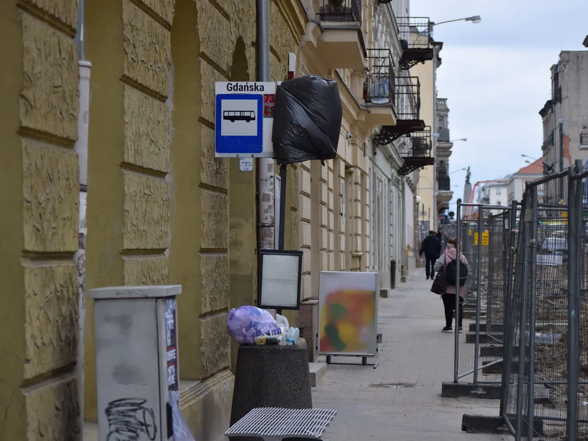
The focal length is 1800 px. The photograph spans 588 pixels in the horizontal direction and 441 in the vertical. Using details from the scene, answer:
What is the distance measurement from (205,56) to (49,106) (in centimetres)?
618

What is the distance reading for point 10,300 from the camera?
753 centimetres

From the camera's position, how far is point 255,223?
58.9ft

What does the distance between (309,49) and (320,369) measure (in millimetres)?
7698

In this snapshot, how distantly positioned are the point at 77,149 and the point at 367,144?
127 ft

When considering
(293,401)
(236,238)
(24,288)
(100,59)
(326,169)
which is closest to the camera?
(24,288)

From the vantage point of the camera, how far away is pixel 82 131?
28.7 feet

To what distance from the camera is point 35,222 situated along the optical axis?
305 inches

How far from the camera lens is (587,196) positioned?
31.0 ft

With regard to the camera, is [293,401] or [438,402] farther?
[438,402]

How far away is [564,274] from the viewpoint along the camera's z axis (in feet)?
35.3

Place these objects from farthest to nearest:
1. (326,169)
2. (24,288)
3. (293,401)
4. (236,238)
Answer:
(326,169)
(236,238)
(293,401)
(24,288)

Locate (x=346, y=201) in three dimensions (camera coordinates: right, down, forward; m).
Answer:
(1.21, -0.43, 41.63)

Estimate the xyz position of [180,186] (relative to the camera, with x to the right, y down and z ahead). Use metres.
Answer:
(-0.87, -0.26, 13.82)

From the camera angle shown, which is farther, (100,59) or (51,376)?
(100,59)

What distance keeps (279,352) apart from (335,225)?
22.9 m

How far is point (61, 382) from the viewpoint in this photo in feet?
26.9

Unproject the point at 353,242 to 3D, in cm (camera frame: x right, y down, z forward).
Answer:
(141, 52, 4300)

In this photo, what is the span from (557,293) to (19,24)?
478 centimetres

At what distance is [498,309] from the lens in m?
22.7

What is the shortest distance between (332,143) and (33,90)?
22.0 feet

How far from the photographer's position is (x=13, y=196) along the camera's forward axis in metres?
7.56

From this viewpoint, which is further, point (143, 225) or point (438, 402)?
point (438, 402)
